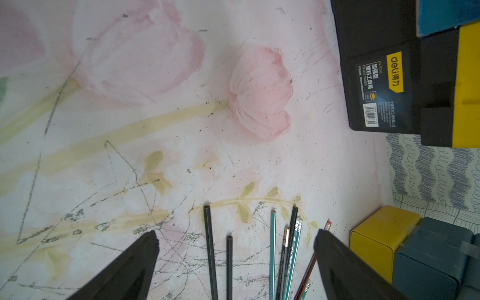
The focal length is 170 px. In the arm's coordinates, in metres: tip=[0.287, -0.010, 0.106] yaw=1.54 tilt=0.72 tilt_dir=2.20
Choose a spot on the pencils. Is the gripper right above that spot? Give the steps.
Pencils: pixel (272, 247)
Going straight down, the gripper lands at: (186, 195)
Gap right in the picture ≈ 0.122 m
Gap up in the picture ≈ -0.093 m
Picture right, in the arm's axes = (cos(yaw), sin(yaw)) = (cos(1.54), sin(1.54)) = (0.031, 1.000)
Picture up, in the arm's axes = (-sin(yaw), cos(yaw)) = (-1.000, 0.031)
Move = gap right × picture right + gap up × picture up = 0.122 × (0.031, 1.000) + (-0.093) × (-1.000, 0.031) = (0.097, 0.119) m
Target = tip + move = (0.287, -0.010) + (0.097, 0.119) = (0.384, 0.109) m
Distance to move = √(0.097² + 0.119²) = 0.154 m
Lined up (within 0.02 m)? 0.154 ≥ 0.02, so no
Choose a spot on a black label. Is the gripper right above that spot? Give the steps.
Black label: pixel (380, 89)
Going straight down, the gripper lands at: (186, 195)
Gap right in the picture ≈ 0.290 m
Gap up in the picture ≈ 0.125 m
Picture right, in the arm's axes = (cos(yaw), sin(yaw)) = (cos(1.54), sin(1.54)) = (0.031, 1.000)
Picture up, in the arm's axes = (-sin(yaw), cos(yaw)) = (-1.000, 0.031)
Move = gap right × picture right + gap up × picture up = 0.290 × (0.031, 1.000) + 0.125 × (-1.000, 0.031) = (-0.116, 0.294) m
Target = tip + move = (0.287, -0.010) + (-0.116, 0.294) = (0.171, 0.284) m
Distance to move = √((-0.116)² + 0.294²) = 0.316 m
Lined up (within 0.02 m)? 0.316 ≥ 0.02, so no
